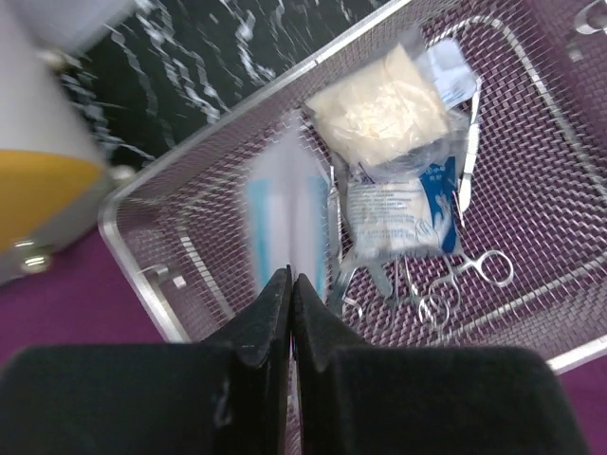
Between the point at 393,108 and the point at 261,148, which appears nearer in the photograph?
the point at 393,108

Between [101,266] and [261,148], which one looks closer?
[261,148]

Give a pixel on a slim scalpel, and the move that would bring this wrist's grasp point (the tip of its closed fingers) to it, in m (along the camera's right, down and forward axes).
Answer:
(471,156), offset (0.132, -0.073, 0.126)

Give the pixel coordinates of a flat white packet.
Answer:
[285, 221]

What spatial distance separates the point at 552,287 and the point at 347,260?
0.16m

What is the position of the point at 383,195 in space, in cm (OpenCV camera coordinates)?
(6.3, -2.5, 26.9)

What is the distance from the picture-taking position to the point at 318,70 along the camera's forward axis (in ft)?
0.81

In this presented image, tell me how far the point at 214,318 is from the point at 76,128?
0.601 ft

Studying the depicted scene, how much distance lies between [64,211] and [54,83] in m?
0.09

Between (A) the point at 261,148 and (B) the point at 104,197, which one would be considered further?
(A) the point at 261,148

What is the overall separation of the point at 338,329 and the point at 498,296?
0.845 feet

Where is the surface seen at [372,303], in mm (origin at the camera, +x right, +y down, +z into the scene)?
(62, 61, 307)

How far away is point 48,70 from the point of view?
0.27 metres

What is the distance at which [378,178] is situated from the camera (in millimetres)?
266

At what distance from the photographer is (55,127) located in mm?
219

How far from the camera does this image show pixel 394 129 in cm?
25.9

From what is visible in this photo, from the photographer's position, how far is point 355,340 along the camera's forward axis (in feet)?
0.26

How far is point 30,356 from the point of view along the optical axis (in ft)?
0.11

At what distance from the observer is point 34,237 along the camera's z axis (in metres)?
0.26
